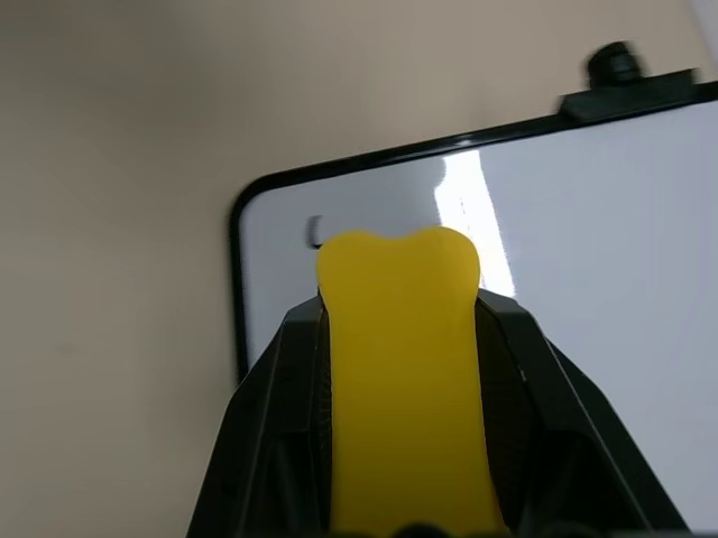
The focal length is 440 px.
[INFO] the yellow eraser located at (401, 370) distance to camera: 80 millimetres
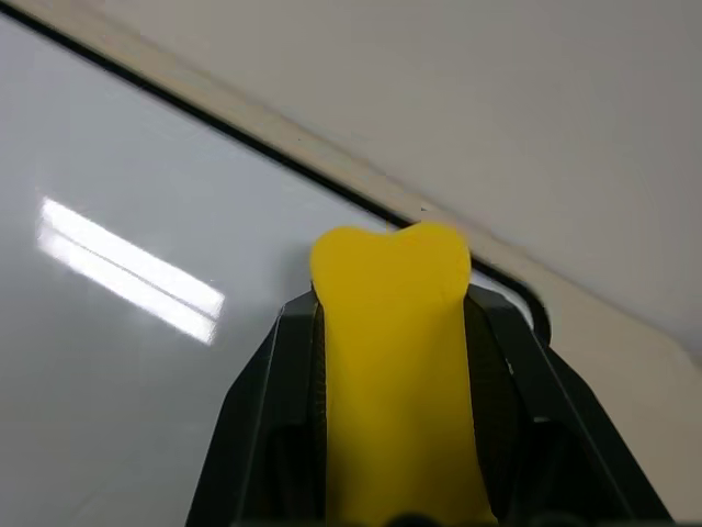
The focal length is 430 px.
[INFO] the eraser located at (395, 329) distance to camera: 87 millimetres
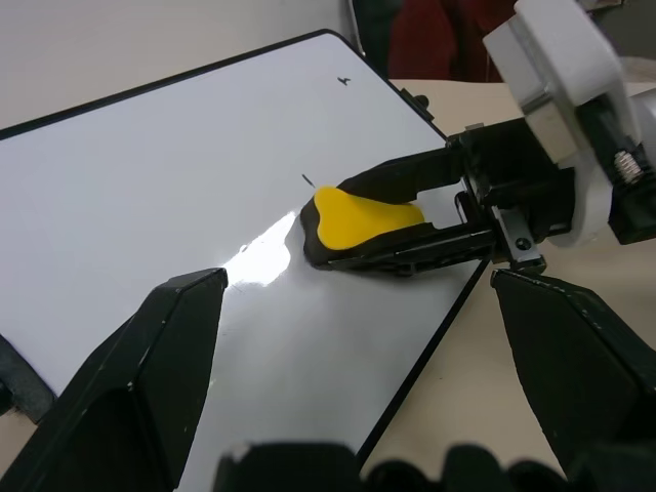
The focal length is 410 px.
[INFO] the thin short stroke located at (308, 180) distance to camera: 225 millimetres
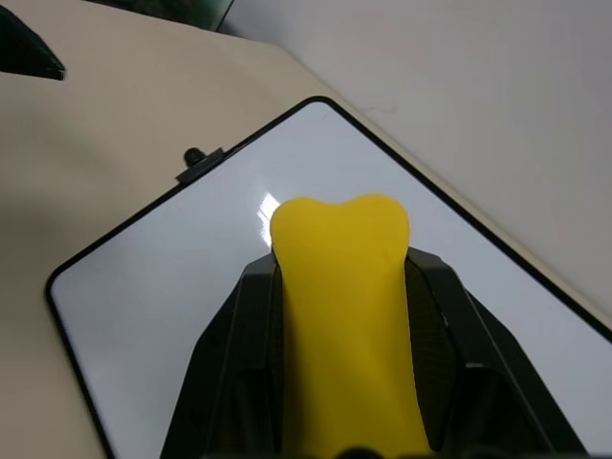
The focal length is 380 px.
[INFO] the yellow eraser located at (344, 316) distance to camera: 84 millimetres
